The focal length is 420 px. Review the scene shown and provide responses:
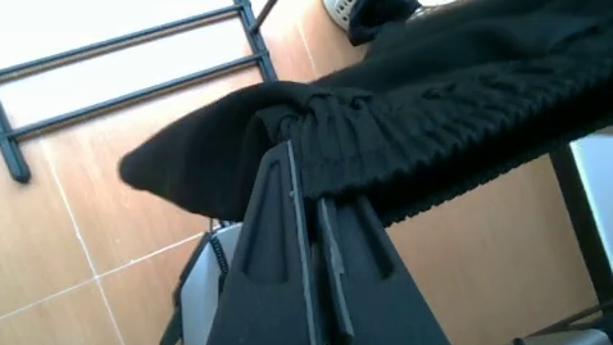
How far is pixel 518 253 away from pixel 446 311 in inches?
14.91

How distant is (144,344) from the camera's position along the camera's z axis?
1.13m

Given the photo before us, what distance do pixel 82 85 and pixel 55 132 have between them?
0.15 meters

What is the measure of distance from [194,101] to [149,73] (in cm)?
14.8

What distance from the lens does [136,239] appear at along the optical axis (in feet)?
3.72

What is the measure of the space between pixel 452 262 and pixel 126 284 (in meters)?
1.09

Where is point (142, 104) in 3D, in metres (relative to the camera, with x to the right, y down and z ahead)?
(-0.466, -0.193, 1.149)

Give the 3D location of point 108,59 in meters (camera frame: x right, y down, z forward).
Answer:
(-0.554, -0.316, 1.120)

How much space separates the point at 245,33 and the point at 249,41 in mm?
27

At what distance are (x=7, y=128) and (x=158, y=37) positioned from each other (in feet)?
1.54

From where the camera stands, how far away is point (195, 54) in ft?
3.96

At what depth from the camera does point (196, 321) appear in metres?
0.94

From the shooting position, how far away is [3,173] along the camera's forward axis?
3.344 ft

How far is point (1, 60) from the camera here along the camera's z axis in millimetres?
1024

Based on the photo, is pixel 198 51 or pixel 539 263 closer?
pixel 198 51

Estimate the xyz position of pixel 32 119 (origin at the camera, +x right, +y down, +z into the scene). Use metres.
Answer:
(-0.731, -0.141, 1.048)

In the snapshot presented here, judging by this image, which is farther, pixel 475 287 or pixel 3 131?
pixel 475 287

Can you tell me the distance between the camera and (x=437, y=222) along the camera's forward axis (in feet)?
4.93

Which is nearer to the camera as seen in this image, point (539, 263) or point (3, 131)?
point (3, 131)

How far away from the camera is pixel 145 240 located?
1.14m

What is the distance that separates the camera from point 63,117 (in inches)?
41.86
